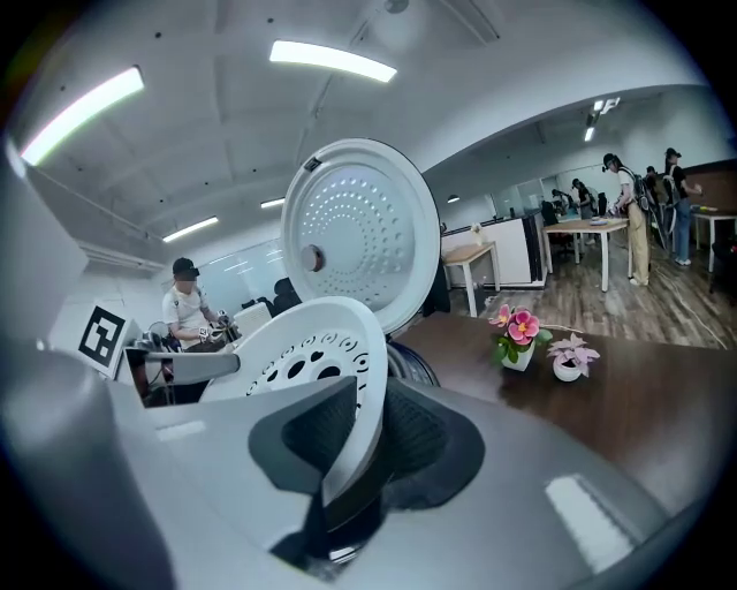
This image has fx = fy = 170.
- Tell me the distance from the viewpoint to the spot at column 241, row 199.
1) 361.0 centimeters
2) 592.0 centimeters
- 1)
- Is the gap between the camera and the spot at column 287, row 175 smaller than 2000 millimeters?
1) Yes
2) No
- 2)
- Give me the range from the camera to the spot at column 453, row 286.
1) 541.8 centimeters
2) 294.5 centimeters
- 2)
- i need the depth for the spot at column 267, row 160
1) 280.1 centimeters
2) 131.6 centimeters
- 1)
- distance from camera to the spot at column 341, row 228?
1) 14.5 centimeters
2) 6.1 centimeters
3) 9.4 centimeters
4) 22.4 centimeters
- 4)
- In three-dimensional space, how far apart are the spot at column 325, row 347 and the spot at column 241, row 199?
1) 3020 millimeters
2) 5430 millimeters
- 2)
